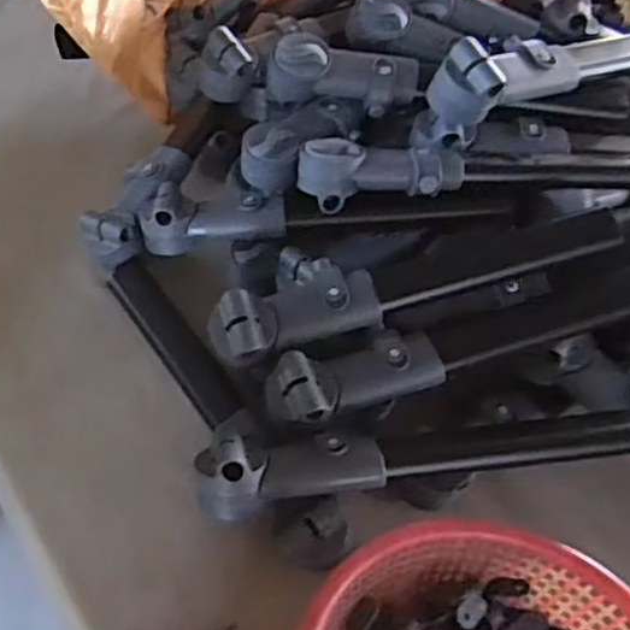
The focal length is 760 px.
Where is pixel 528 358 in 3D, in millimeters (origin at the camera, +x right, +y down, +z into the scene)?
(200, 43, 810)

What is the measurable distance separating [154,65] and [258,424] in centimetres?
53.3

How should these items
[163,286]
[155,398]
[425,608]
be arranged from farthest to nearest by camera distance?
[163,286] → [155,398] → [425,608]

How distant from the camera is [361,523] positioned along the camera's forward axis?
0.717 metres

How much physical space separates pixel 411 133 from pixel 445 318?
0.228m

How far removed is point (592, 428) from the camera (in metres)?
0.740

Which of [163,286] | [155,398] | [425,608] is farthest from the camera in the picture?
[163,286]

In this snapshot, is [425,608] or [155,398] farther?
[155,398]

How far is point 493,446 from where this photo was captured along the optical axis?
2.454 ft

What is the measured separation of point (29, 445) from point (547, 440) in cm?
49.4

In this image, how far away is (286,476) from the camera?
715 millimetres

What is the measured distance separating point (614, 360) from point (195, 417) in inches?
16.70

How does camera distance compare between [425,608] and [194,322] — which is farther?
[194,322]

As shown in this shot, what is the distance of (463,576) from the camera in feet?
2.269

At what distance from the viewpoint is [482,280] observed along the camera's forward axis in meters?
0.812

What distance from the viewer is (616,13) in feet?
3.365

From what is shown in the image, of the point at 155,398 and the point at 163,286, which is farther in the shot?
the point at 163,286

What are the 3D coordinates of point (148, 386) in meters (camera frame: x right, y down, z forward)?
(-0.176, 0.075, 0.775)

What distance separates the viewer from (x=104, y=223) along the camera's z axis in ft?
2.788

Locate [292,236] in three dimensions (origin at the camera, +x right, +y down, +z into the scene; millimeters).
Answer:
(-31, -85, 840)

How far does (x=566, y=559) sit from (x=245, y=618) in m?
0.267

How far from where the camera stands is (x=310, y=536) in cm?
68.3

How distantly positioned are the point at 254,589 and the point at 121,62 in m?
0.651
